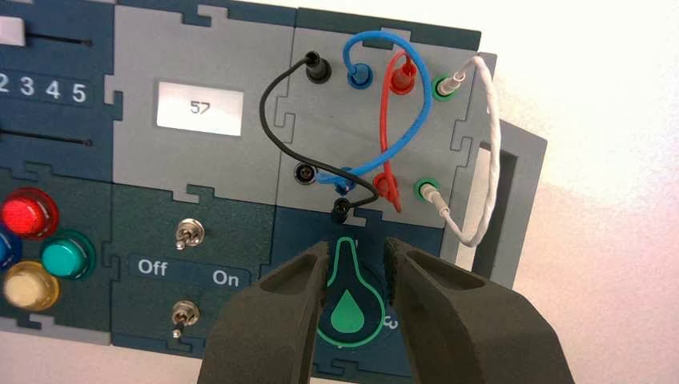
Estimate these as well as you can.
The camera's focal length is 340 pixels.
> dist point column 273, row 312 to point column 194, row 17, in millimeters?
About 174 millimeters.
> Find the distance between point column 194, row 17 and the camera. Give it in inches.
About 7 inches.
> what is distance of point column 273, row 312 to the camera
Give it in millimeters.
About 77 millimeters.
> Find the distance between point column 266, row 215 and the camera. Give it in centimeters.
About 20 centimeters.
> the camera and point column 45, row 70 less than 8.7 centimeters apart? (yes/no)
No.
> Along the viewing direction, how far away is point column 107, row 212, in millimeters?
About 205 millimeters.
